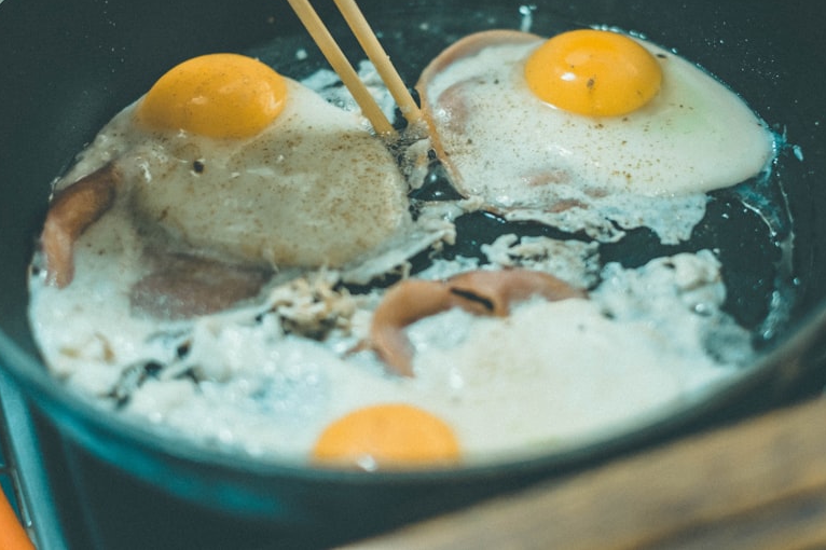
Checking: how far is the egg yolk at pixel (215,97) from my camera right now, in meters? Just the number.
0.383
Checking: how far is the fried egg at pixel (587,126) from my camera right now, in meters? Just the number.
0.393
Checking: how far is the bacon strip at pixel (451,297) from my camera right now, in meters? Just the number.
0.343
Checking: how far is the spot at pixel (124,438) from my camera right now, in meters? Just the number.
0.273
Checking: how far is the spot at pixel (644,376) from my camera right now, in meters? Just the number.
0.324
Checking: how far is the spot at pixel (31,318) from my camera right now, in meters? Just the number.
0.342
